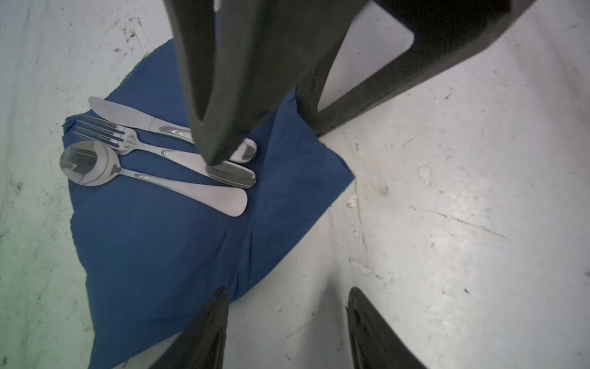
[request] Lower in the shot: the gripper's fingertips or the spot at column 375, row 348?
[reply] The spot at column 375, row 348
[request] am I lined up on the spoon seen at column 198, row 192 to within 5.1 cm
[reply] No
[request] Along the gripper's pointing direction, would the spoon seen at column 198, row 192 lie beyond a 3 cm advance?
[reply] Yes
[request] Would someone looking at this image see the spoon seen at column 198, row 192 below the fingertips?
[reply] No
